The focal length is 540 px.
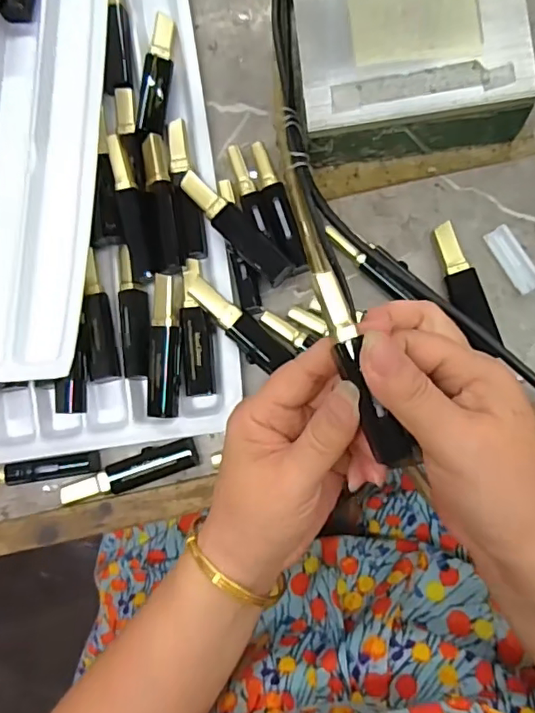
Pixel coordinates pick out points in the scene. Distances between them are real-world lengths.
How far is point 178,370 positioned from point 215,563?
0.112 meters

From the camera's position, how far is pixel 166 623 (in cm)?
26.4

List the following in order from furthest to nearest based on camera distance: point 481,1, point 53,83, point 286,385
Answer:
point 53,83
point 481,1
point 286,385

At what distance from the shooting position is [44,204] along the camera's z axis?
12.34 inches

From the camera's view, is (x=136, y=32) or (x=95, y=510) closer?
(x=95, y=510)

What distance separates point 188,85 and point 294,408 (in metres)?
0.229

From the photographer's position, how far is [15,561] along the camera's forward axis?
0.670 m

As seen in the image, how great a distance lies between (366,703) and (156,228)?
288 millimetres

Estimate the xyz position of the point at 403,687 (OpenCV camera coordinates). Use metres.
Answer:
(0.074, 0.180, 0.295)

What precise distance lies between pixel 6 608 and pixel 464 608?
0.563 meters

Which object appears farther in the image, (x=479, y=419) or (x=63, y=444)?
(x=63, y=444)

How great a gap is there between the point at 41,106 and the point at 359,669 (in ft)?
1.218

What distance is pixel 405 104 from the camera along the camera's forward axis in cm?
29.3

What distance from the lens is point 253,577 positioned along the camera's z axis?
26.1cm

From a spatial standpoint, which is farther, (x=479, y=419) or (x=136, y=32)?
(x=136, y=32)

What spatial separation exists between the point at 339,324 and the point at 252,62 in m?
0.226

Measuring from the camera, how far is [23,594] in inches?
26.47

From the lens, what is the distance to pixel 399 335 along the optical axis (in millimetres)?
243

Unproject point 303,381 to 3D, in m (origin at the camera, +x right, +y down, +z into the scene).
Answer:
(0.016, 0.012, 0.250)

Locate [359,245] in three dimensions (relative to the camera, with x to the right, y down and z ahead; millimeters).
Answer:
(54, -65, 320)

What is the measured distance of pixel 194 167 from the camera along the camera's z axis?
34.5 centimetres

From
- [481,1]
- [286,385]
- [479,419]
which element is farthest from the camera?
[481,1]

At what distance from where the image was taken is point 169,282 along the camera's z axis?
31.9 centimetres
